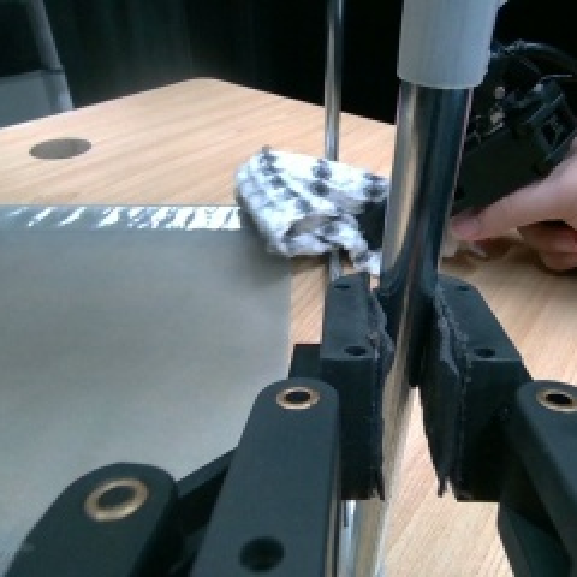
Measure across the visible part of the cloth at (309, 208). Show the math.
True span ≈ 6.2 cm
Opposite edges: (300, 254), (320, 160)
Apparent span = √((320 - 300)² + (254 - 160)²) = 96 px
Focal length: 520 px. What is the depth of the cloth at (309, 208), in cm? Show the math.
Distance from the camera = focal length × true span / apparent span = 520 × 6.2 / 96 = 33.6 cm
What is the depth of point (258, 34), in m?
1.393
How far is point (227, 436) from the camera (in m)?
0.223
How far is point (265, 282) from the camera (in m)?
0.313
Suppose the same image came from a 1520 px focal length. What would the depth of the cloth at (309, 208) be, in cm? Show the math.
Distance from the camera = focal length × true span / apparent span = 1520 × 6.2 / 96 = 98.2 cm
